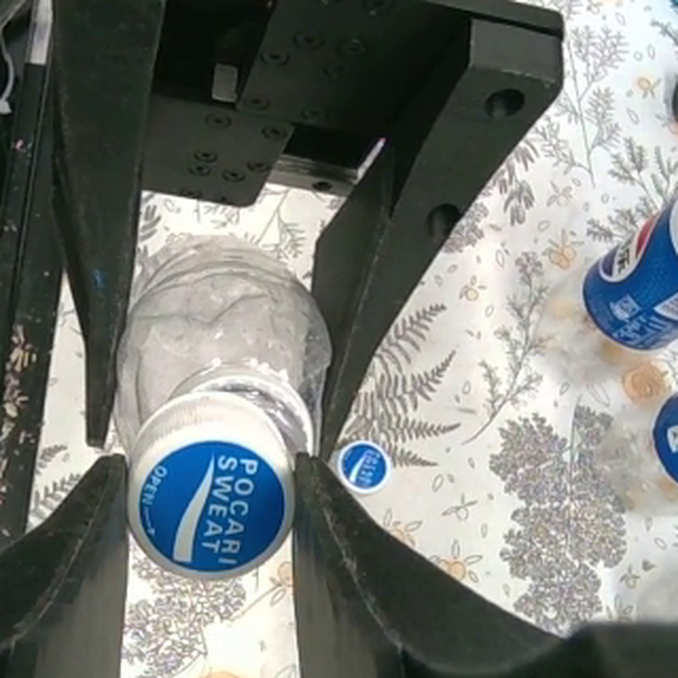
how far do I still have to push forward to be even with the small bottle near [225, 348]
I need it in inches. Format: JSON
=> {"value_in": 1.5}
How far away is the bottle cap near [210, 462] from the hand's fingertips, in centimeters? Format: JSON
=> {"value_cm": 1.3}
